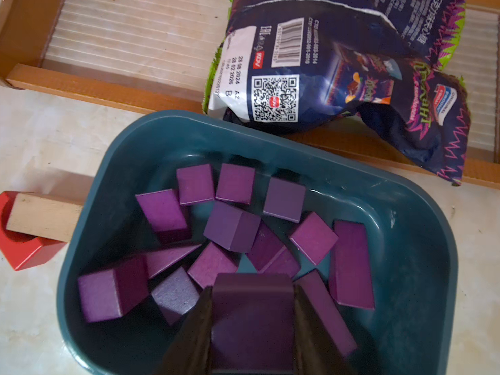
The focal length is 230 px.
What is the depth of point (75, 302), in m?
0.148
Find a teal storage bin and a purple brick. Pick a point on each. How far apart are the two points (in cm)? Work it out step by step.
Teal storage bin: at (402, 334), depth ≈ 16.7 cm
Purple brick: at (350, 277), depth ≈ 18.7 cm
Difference across the image ≈ 4.2 cm
Depth difference = 18.7 - 16.7 = 2.0 cm
Straight-line distance = √(difference across the image² + depth difference²) = √(4.2² + 2.0²) = 4.7 cm
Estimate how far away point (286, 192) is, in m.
0.186
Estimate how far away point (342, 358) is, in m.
0.064
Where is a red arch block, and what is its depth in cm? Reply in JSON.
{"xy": [27, 251], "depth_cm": 18.3}
